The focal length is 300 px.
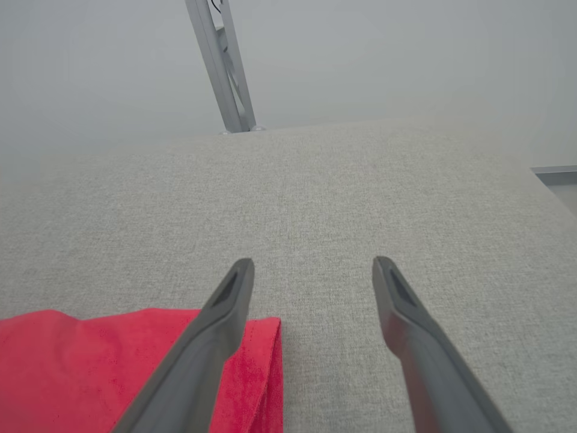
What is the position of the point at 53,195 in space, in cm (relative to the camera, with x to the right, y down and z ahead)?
(-24.8, -2.2, 32.6)

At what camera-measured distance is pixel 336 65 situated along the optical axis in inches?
23.39

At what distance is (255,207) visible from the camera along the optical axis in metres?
0.258

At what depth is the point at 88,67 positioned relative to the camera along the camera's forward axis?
624 millimetres

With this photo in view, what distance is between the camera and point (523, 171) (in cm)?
26.9

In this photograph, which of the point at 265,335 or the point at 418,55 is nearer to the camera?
the point at 265,335

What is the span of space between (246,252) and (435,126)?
11.09 inches

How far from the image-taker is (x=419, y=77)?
0.590 metres

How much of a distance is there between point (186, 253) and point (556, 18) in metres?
0.733

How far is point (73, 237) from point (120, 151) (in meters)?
0.172

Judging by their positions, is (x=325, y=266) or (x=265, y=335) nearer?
(x=265, y=335)

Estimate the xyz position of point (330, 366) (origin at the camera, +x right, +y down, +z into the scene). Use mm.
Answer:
(22, 80, 151)

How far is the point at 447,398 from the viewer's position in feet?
0.178

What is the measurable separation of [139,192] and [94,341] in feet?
0.581

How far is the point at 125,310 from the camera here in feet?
0.627

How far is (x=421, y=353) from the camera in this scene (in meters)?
0.066

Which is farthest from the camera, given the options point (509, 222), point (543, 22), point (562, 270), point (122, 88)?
point (122, 88)

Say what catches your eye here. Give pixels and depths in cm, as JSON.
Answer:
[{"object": "garment", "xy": [74, 361], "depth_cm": 14.8}]
